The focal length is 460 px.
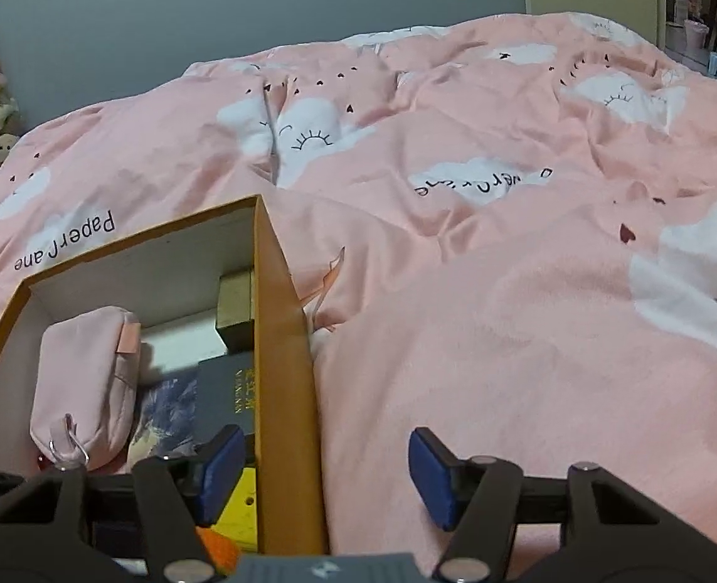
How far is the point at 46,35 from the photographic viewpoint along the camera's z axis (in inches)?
59.49

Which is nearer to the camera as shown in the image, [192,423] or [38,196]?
[192,423]

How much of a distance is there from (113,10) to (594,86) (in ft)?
6.159

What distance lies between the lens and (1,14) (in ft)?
4.490

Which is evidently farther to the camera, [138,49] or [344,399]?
[138,49]

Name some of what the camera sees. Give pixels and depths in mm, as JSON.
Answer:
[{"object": "pink bed cover", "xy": [525, 279], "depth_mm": 239}]

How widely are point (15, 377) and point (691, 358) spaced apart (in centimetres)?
41.5

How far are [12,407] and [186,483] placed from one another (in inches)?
11.07

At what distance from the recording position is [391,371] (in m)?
0.245

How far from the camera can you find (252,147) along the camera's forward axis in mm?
555

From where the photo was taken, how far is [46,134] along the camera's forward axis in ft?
2.987

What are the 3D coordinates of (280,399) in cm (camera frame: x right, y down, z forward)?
(-3.3, 4.6, 19.6)

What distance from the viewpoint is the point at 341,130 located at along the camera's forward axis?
620mm

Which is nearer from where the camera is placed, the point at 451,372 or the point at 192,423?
the point at 451,372

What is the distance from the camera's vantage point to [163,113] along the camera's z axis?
1.870ft

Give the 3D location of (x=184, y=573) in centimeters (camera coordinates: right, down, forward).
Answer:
(-2.3, 3.7, 5.2)

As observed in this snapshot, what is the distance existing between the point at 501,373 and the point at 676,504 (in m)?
0.099

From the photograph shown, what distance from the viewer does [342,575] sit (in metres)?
0.054
